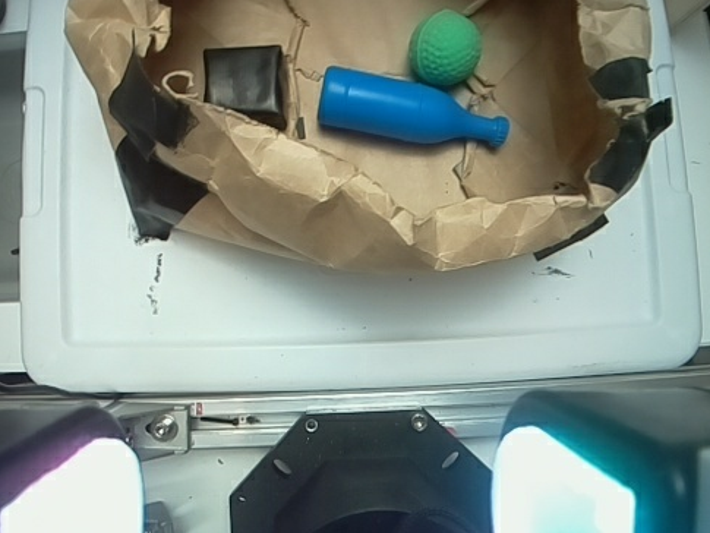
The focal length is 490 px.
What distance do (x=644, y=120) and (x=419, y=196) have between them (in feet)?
0.41

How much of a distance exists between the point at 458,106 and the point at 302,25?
0.11 metres

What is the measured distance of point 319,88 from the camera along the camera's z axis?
0.30 metres

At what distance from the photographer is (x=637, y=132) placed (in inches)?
8.07

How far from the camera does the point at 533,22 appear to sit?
310 mm

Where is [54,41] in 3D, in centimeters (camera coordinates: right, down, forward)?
(-19.3, -14.7, 28.5)

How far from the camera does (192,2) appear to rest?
294 mm

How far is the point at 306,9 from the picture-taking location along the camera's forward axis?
0.989 ft

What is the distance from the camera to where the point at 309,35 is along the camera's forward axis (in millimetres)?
301

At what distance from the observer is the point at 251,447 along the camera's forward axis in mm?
292

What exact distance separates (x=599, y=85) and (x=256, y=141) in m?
0.15

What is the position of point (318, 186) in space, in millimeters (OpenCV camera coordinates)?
(-14, -31, 186)

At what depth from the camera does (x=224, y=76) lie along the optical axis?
0.27 meters

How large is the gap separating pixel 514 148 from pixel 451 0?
10.4 cm
